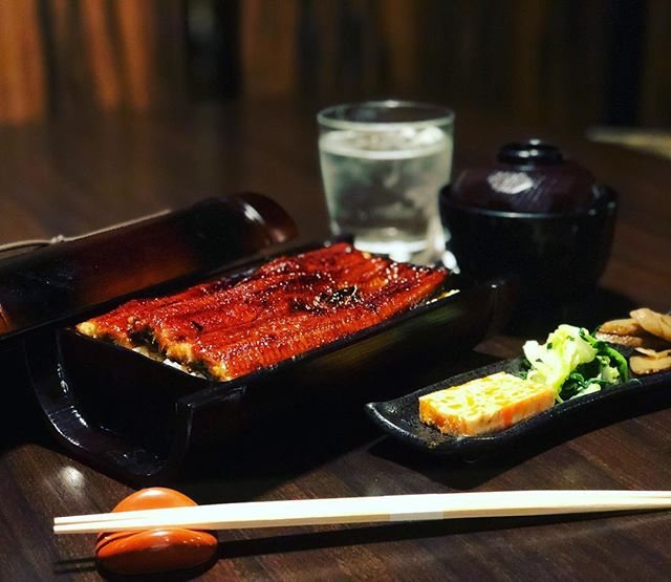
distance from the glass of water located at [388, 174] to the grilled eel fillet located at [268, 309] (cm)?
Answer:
20.1 cm
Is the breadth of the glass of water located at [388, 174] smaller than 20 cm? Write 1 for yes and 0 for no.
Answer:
1
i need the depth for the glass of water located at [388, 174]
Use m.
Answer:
0.826 m
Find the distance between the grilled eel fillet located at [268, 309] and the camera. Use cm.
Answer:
64.8 cm
